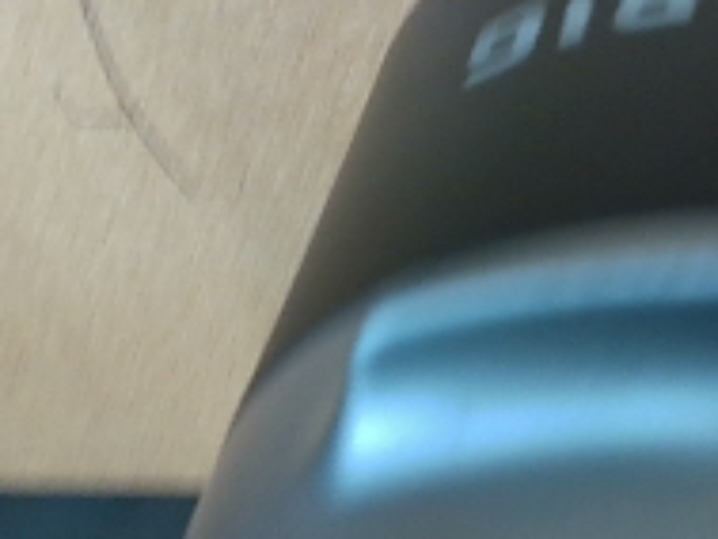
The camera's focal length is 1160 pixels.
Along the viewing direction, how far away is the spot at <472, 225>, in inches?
Looks like 3.8 inches.
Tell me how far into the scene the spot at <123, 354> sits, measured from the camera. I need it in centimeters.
It's about 54.9 centimeters away.
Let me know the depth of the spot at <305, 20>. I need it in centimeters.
I'd estimate 40.4 centimeters.
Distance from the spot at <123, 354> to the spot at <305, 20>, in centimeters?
21.1 centimeters
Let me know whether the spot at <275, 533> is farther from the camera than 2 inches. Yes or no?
yes
